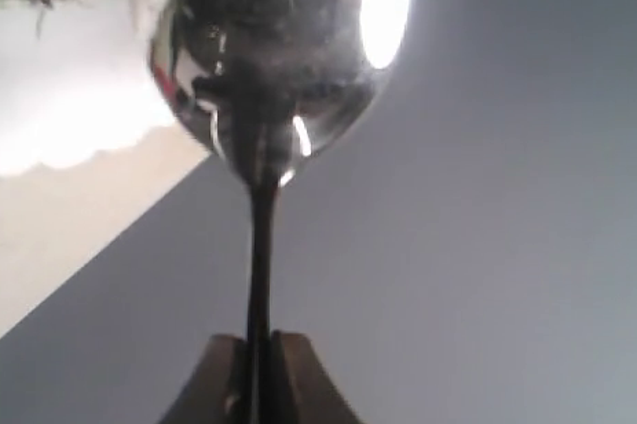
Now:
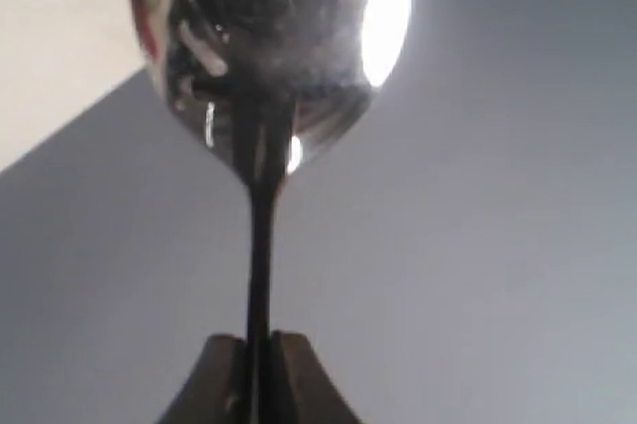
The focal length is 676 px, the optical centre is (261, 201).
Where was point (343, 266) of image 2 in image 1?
[415, 322]
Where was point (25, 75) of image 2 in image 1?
[93, 181]
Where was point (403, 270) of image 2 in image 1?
[479, 322]
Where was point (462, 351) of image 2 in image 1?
[551, 404]
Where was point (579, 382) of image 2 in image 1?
out of view
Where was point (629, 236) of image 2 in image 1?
out of view
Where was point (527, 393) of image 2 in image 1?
out of view
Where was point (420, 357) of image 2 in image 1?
[506, 413]
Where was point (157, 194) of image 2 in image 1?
[221, 263]
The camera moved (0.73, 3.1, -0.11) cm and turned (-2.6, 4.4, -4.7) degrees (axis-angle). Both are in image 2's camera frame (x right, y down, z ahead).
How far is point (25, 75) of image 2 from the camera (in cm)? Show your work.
Match in image 1: (93, 181)
Lens distortion: small
Without the rotation = (93, 181) rotated by (2.6, -4.4, 4.7) degrees = (40, 133)
Parallax in y = 133 - 75 = 58 px
Pixels from centre = 133 - 201 = -68 px
Depth = (focal length * move down - pixels from centre * move ahead) / parallax = (676 * 3.1 - (-68) * (-0.11)) / 58 = (2095.6 - 7.48) / 58 = 2088.12 / 58 = 36.0 cm
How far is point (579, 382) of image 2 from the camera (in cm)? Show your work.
Match in image 1: out of view, so can't triangulate
Depth ~ 63.3 cm
